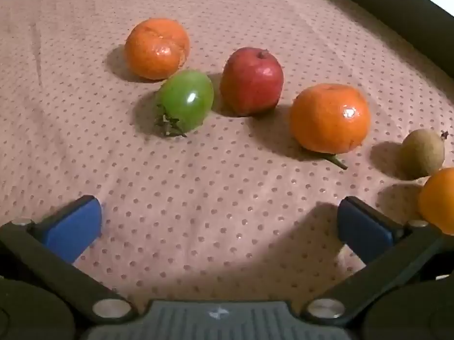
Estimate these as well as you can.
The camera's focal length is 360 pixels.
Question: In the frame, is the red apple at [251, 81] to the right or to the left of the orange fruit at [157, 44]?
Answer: right

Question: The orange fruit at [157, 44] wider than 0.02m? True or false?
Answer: true

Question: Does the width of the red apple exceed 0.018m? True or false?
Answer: true

